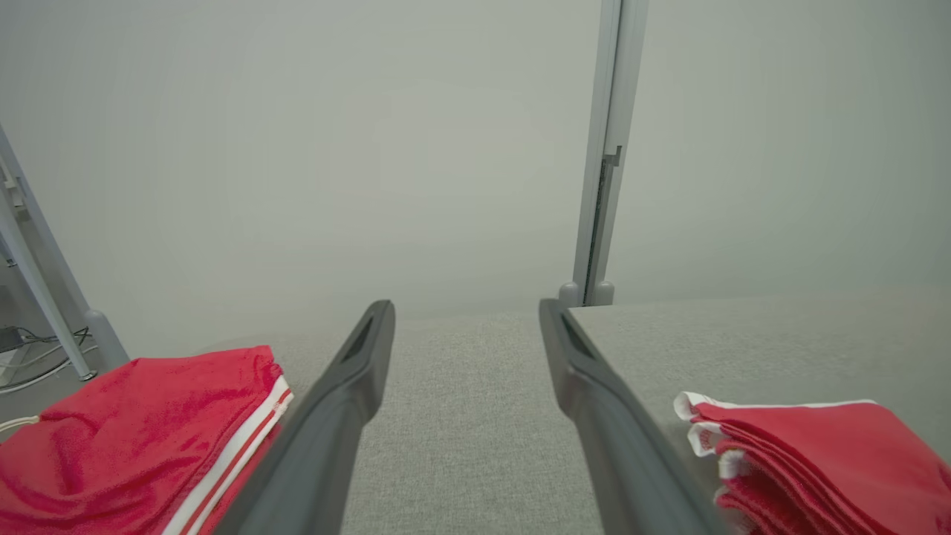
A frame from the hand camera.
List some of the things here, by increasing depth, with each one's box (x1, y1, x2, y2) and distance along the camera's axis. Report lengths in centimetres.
- red folded towel: [0, 346, 292, 535], 20.2 cm
- metal frame post: [559, 0, 648, 306], 55.8 cm

